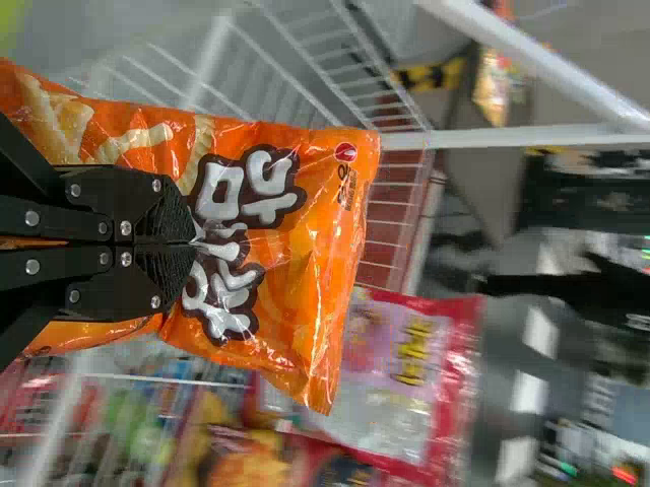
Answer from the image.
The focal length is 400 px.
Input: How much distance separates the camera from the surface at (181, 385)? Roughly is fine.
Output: 38 cm
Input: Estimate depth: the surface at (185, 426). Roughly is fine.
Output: 37 cm
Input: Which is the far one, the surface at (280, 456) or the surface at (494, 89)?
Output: The surface at (494, 89)
